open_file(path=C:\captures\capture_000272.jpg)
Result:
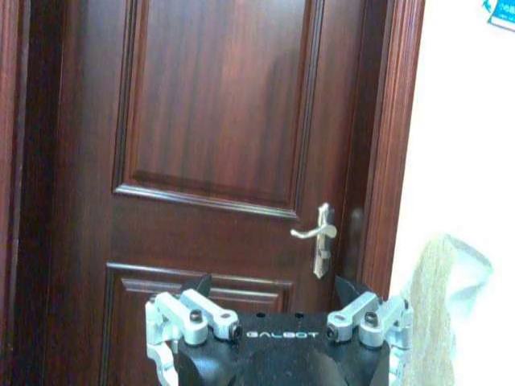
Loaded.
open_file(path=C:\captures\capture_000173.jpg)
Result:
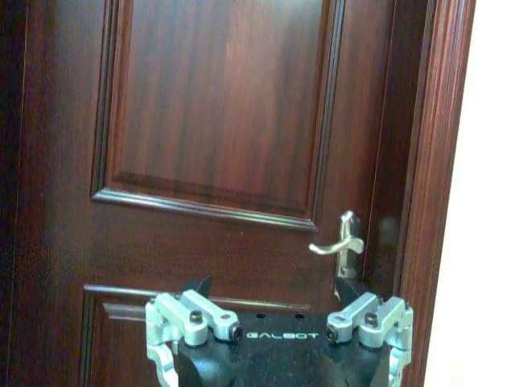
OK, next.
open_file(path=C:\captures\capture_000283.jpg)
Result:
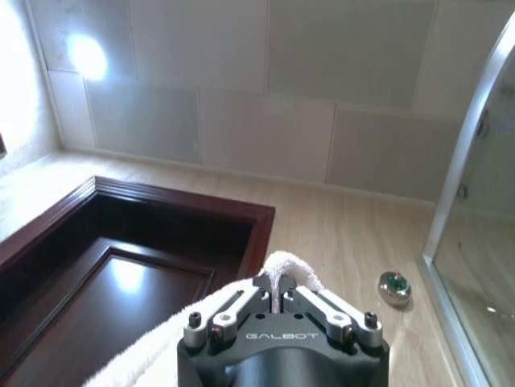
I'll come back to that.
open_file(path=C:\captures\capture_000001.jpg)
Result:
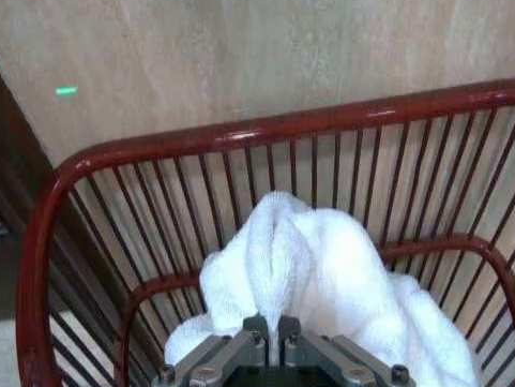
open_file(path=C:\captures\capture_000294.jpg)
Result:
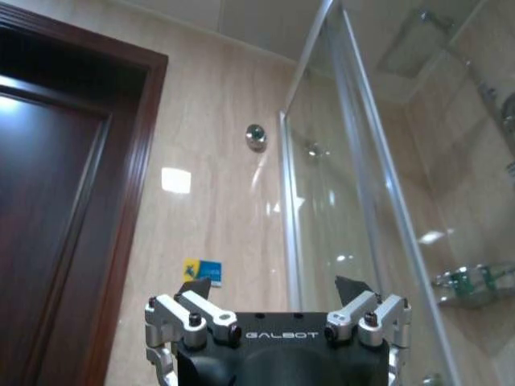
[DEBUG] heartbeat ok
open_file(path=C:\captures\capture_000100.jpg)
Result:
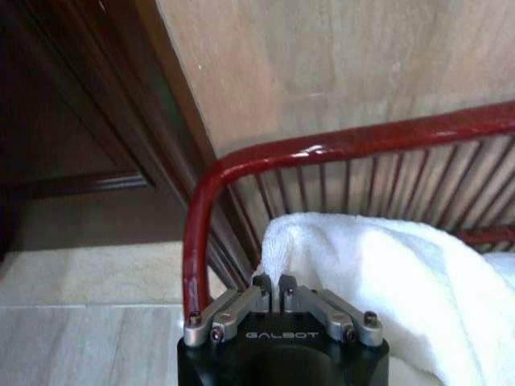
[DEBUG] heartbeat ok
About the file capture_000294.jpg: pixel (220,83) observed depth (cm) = 120.4
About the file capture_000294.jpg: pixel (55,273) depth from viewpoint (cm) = 79.9
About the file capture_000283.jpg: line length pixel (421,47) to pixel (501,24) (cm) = 23.5
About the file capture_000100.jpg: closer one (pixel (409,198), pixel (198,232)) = pixel (198,232)
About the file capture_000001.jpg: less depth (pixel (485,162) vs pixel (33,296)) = pixel (33,296)
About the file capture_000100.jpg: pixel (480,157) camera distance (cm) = 22.7
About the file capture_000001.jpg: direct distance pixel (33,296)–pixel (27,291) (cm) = 0.5
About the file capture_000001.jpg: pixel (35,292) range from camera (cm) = 24.1
